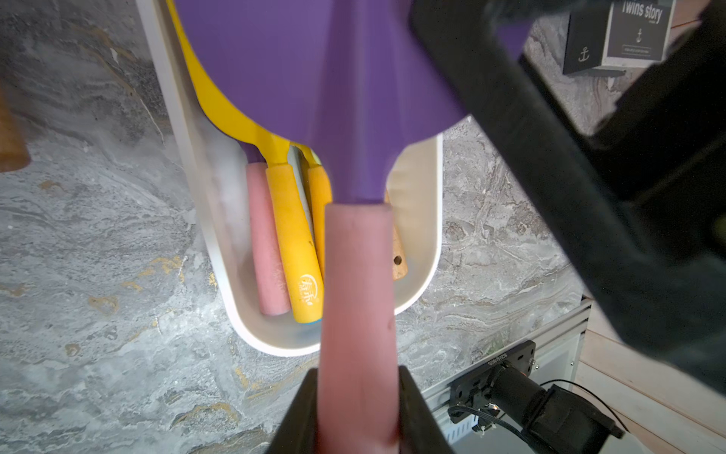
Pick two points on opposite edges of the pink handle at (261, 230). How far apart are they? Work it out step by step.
Physical span ~ 9.9 cm
Endpoints: (250, 164), (276, 314)
Span in pixels = sqrt((276 - 250)**2 + (314 - 164)**2) = 152 px
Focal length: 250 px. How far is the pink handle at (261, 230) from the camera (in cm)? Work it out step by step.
Depth = focal length * physical span / span in pixels = 250 * 9.9 / 152 = 16.3 cm
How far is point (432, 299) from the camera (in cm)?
31.4
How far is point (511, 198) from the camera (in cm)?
34.1
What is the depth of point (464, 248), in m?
0.321
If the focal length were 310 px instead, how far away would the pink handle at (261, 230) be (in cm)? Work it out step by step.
Depth = focal length * physical span / span in pixels = 310 * 9.9 / 152 = 20.2 cm
